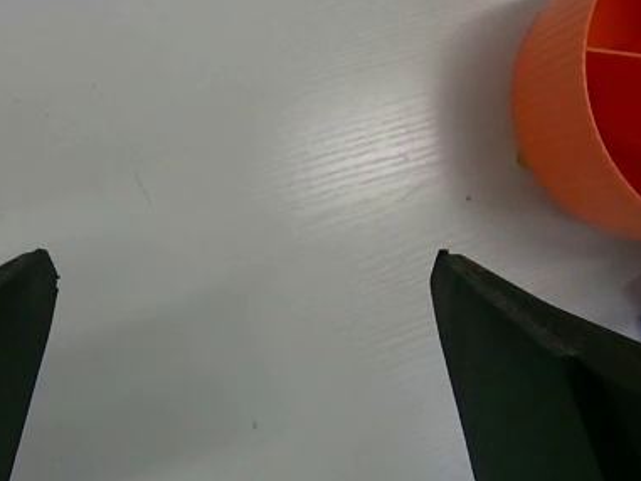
What's the 3D distance the point at (x=633, y=273) to the point at (x=630, y=365)?
[A] 317 millimeters
[B] 188 millimeters
Answer:
[A]
What's the 3D distance the point at (x=534, y=392) to the point at (x=76, y=137)?
[A] 725 millimeters
[B] 458 millimeters
[C] 1149 millimeters
[D] 289 millimeters
Answer:
[D]
What's the 3D distance the point at (x=436, y=456) to the point at (x=298, y=204)?
[A] 1571 millimeters
[B] 720 millimeters
[C] 330 millimeters
[D] 151 millimeters
Answer:
[D]
